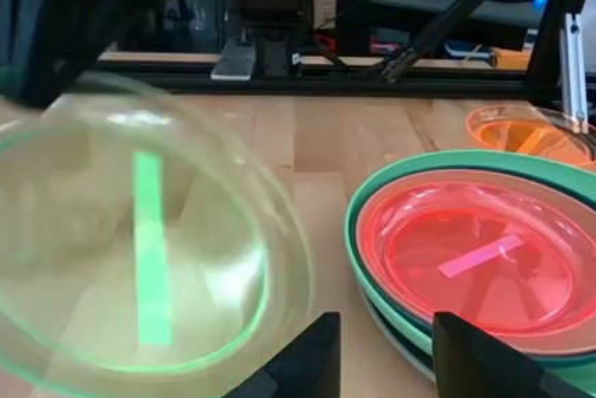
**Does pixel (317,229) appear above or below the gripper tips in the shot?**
above

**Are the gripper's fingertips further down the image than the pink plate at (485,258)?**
yes

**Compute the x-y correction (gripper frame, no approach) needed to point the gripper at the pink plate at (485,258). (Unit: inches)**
right: 3.7 inches / down: 2.4 inches

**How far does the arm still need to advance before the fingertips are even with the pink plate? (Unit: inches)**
approximately 8.4 inches

